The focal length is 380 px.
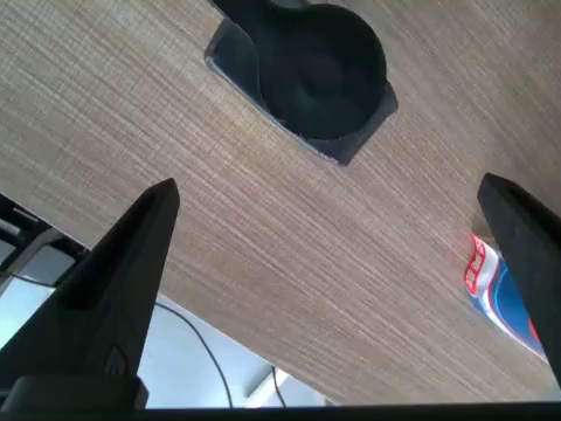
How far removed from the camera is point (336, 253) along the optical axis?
0.251 meters

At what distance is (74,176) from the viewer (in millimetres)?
228

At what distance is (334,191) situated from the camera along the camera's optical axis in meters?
0.238

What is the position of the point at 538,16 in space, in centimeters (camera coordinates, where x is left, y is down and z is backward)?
(-14.9, -11.2, -21.3)

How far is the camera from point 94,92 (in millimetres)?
215

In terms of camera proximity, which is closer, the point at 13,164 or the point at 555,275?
the point at 555,275

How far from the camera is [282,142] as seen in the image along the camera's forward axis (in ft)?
0.747

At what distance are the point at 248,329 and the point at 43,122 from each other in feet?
0.584

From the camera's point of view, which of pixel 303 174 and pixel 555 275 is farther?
pixel 303 174

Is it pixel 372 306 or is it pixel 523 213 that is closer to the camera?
pixel 523 213

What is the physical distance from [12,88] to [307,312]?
0.723ft

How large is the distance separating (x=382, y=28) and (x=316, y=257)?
0.143 m

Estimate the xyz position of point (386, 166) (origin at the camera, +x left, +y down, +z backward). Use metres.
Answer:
(-0.066, -0.027, -0.235)

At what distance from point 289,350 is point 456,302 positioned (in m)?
0.124

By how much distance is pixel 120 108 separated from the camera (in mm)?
218

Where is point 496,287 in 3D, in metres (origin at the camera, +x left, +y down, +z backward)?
(-0.128, 0.046, -0.221)

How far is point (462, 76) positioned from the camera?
0.221 metres

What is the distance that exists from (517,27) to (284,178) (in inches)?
6.35

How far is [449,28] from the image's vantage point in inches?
8.38

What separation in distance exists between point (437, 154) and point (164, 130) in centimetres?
16.6

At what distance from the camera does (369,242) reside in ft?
0.821
